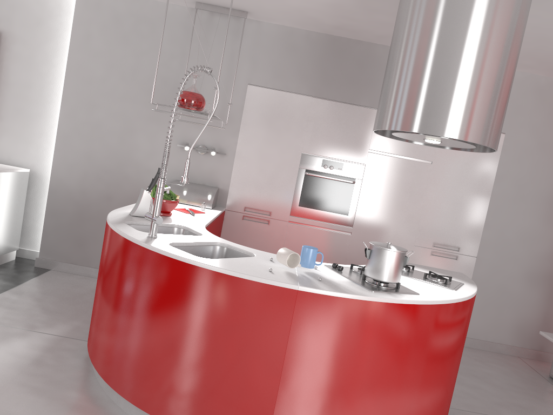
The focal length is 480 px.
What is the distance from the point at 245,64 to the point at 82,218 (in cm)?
208

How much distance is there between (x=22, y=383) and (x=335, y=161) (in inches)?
118

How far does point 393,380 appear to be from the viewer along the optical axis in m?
2.25

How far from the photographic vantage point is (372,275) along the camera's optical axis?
7.63ft

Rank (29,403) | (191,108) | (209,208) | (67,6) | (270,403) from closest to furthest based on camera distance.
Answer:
(270,403) < (29,403) < (191,108) < (209,208) < (67,6)

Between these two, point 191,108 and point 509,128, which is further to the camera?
point 509,128

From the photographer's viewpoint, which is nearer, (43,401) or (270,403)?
(270,403)

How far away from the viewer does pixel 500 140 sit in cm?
439

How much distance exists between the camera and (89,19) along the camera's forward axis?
4309 millimetres

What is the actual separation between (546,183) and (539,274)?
860 mm

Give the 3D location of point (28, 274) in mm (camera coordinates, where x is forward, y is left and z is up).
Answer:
(4249, 2197, -596)

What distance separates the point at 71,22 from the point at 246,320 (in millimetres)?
3744

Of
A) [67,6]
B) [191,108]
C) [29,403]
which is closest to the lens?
[29,403]

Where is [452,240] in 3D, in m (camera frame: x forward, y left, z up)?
(4.48, -1.65, -0.31)

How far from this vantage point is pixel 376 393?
7.28ft

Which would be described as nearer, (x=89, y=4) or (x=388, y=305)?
(x=388, y=305)

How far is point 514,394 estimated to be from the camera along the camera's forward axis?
11.9 feet

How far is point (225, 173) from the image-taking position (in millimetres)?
4433

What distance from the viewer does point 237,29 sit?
4.31 m

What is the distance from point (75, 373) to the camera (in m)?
2.72

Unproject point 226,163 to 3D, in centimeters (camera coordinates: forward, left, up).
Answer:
(443, 47, 41)

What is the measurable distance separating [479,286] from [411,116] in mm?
2800

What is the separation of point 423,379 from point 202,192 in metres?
2.51
